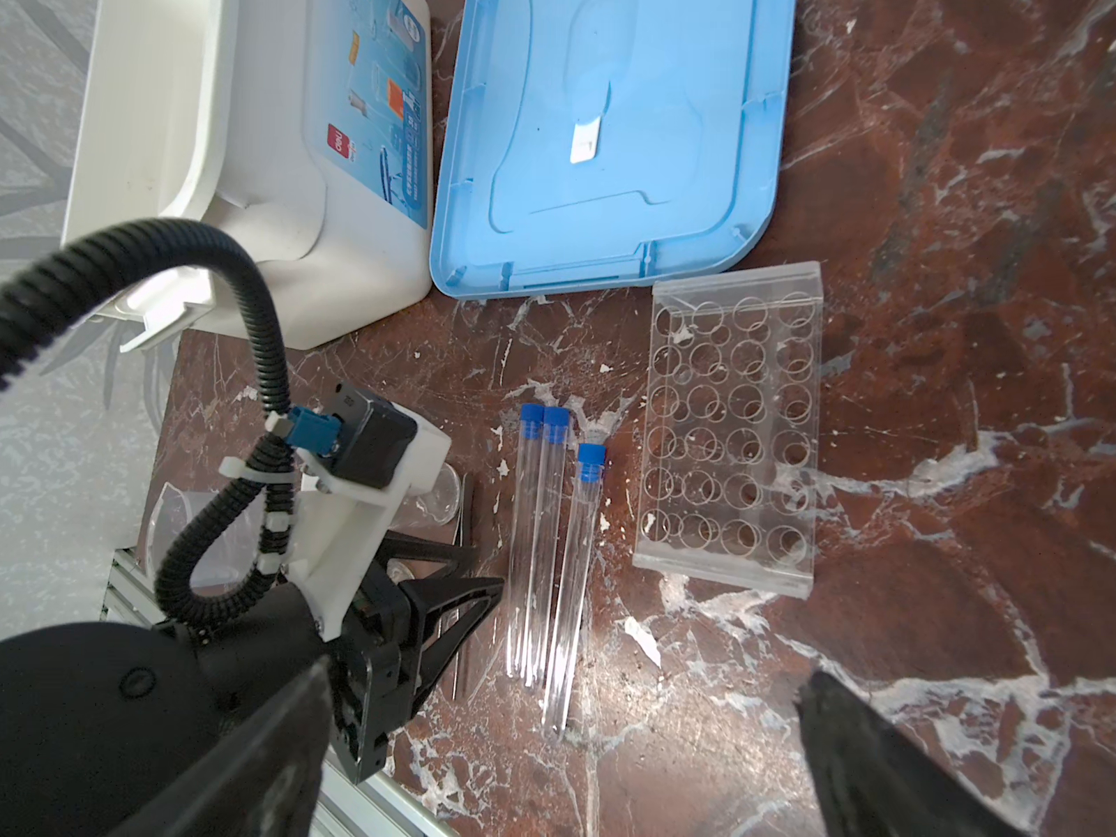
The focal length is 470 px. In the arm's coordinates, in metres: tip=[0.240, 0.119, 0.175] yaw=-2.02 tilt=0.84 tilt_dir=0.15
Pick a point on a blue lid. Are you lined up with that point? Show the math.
Blue lid: at (643, 91)
Going straight down, the gripper lands at: (736, 588)
Offset right in the image ≈ -0.031 m
Offset up in the image ≈ 0.277 m
Image right, in the arm's axes = (cos(yaw), sin(yaw)) = (cos(-2.02), sin(-2.02)) = (-0.434, -0.901)
Image up, in the arm's axes = (-sin(yaw), cos(yaw)) = (0.901, -0.434)
Move = offset right × image right + offset up × image up = -0.031 × (-0.434, -0.901) + 0.277 × (0.901, -0.434) = (0.263, -0.092) m
Goal = tip + move = (0.240, 0.119) + (0.263, -0.092) = (0.503, 0.027) m
Length of the move = √(0.263² + (-0.092)²) = 0.279 m
Lined up (within 0.02 m)? 0.279 ≥ 0.02, so no
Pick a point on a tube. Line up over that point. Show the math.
Tube: at (583, 515)
Going straight down, the gripper lands at: (736, 588)
Offset right in the image ≈ -0.085 m
Offset up in the image ≈ 0.034 m
Image right, in the arm's axes = (cos(yaw), sin(yaw)) = (cos(-2.02), sin(-2.02)) = (-0.434, -0.901)
Image up, in the arm's axes = (-sin(yaw), cos(yaw)) = (0.901, -0.434)
Move = offset right × image right + offset up × image up = -0.085 × (-0.434, -0.901) + 0.034 × (0.901, -0.434) = (0.068, 0.062) m
Goal = tip + move = (0.240, 0.119) + (0.068, 0.062) = (0.308, 0.181) m
Length of the move = √(0.068² + 0.062²) = 0.092 m
Lined up already (within 0.02 m)? 0.092 ≥ 0.02, so no
